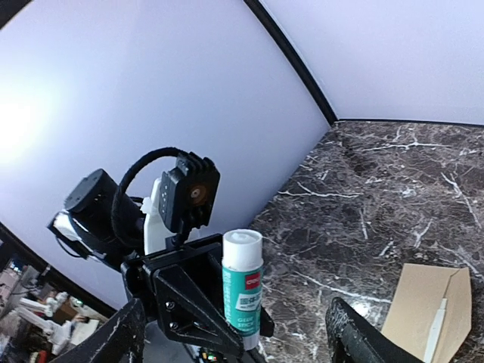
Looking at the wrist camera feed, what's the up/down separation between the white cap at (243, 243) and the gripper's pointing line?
0.003 m up
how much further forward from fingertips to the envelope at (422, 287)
0.160 m
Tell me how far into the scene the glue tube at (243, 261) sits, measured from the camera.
0.130 m
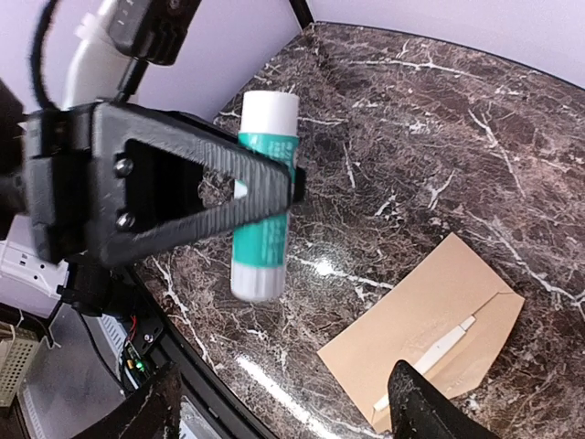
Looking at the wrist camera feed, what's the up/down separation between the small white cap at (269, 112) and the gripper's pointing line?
0.075 m up
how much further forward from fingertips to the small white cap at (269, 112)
0.053 m
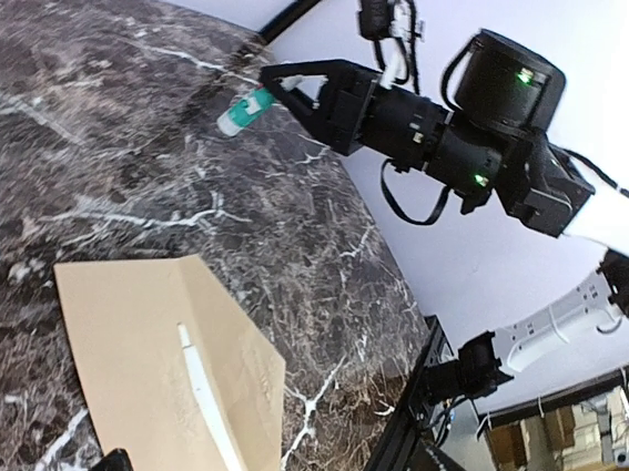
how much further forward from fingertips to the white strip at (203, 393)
0.152 m
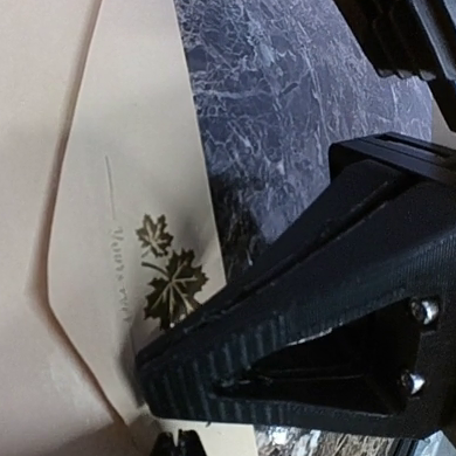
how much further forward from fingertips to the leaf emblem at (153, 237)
0.029 m
